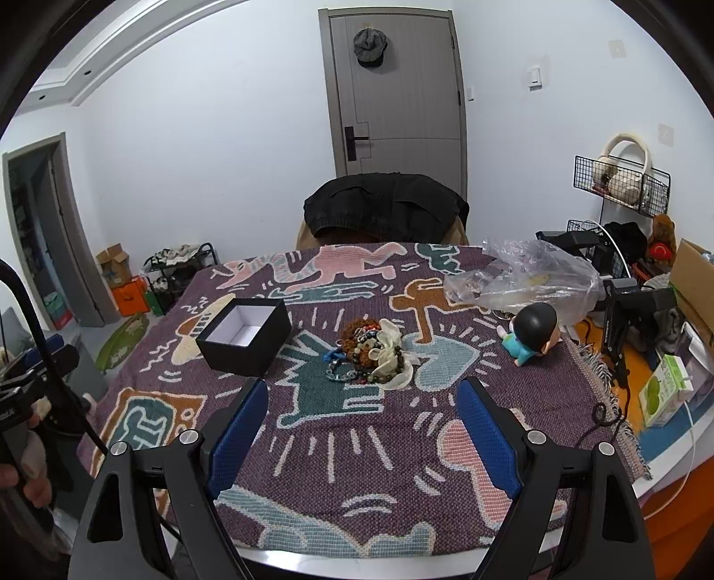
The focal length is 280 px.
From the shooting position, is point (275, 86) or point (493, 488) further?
point (275, 86)

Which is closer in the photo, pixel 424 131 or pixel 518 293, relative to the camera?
pixel 518 293

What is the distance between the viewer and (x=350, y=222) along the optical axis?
776mm

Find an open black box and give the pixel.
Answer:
(244, 339)

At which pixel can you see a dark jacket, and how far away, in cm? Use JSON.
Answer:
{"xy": [386, 210], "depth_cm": 78.0}

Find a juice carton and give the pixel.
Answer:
(665, 388)

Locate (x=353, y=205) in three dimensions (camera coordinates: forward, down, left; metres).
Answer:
(0.776, -0.300, 0.024)

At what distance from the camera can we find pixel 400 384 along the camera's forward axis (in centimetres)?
32.4

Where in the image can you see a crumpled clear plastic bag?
(522, 277)

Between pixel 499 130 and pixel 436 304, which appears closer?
pixel 436 304

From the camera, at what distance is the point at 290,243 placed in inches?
74.93

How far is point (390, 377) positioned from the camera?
13.07 inches

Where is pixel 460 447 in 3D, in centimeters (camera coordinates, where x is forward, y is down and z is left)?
(24.4, 14.4, -10.2)

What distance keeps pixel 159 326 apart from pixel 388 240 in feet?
2.123

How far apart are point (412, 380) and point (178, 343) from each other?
42.1 cm

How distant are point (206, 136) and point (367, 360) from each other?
6.414ft

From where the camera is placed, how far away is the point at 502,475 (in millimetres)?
65

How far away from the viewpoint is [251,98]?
4.259 ft

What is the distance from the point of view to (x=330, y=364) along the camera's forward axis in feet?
1.174

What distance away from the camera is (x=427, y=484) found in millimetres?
218

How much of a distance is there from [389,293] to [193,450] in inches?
18.05
